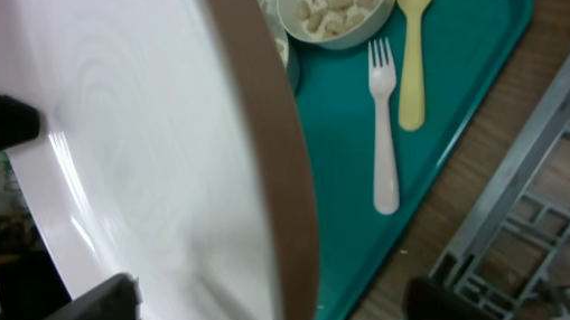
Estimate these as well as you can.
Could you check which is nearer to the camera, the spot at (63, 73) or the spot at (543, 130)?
The spot at (63, 73), by the look of it.
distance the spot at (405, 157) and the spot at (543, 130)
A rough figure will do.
About 134 mm.
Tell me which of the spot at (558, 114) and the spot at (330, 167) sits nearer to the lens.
The spot at (558, 114) is nearer the lens.
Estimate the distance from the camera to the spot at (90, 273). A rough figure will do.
About 190 mm.
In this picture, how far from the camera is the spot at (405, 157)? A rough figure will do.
Around 327 mm.
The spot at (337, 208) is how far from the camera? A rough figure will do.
352 mm.
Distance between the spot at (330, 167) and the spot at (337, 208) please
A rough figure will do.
Estimated: 41 mm.
